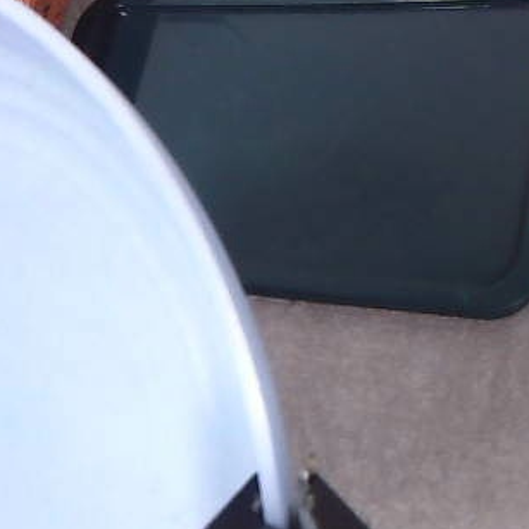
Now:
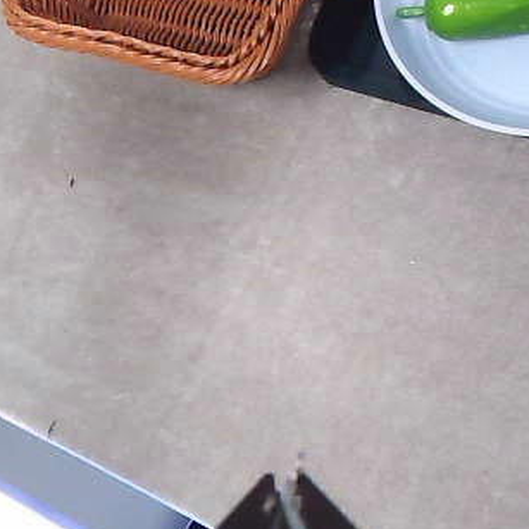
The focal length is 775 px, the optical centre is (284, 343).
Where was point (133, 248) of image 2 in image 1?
out of view
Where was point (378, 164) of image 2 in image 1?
hidden
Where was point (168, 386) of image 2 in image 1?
out of view
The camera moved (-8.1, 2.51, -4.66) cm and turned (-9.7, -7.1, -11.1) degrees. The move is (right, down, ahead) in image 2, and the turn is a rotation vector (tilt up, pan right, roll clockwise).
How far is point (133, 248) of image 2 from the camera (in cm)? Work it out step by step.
Match in image 1: out of view, so can't triangulate
Estimated depth ~ 47.0 cm
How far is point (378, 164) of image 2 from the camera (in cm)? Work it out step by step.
Match in image 1: hidden, so can't triangulate
Estimated depth ~ 42.3 cm
